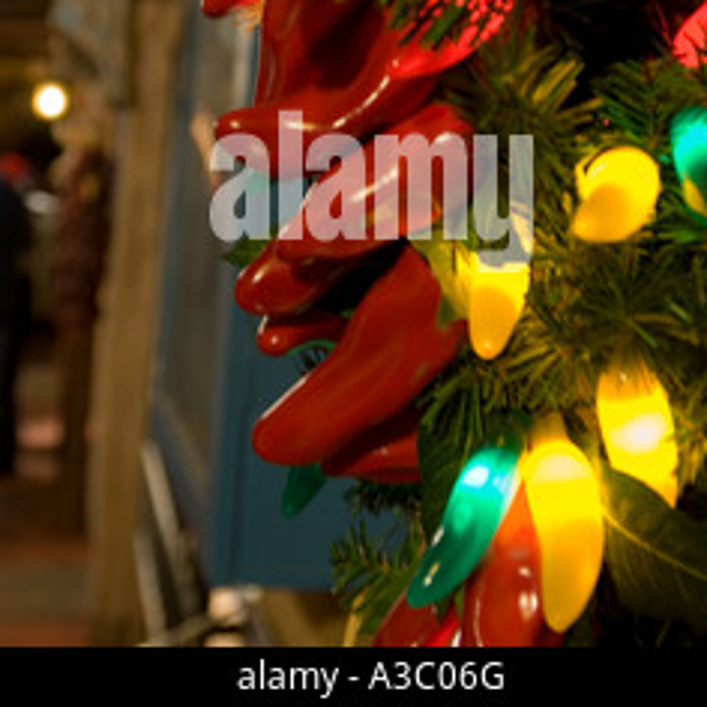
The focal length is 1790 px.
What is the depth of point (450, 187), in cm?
58.2
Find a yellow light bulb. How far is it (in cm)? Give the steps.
Pixel: (564, 522)
Edges: (552, 414), (573, 621)
Apparent size = √((573 - 552)² + (621 - 414)²) = 208 px
Real size ≈ 6.5 cm
Distance = focal length × real size / apparent size = 1790 × 6.5 / 208 = 55.9 cm
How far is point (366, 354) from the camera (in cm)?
60.4
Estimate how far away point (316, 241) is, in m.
0.59
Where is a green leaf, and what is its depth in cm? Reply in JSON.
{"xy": [684, 567], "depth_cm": 56.5}
